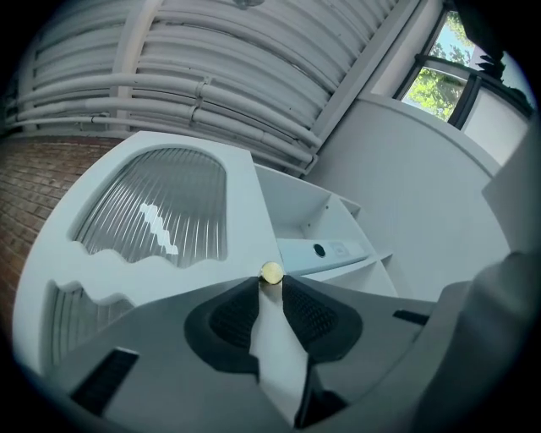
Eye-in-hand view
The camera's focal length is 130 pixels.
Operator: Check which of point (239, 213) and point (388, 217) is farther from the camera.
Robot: point (388, 217)
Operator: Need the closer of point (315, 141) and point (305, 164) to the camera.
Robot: point (315, 141)
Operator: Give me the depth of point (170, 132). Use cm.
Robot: 65.4
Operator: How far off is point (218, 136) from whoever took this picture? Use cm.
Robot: 82.0
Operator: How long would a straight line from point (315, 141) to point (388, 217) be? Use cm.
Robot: 79.6
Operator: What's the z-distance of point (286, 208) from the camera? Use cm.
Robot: 54.4
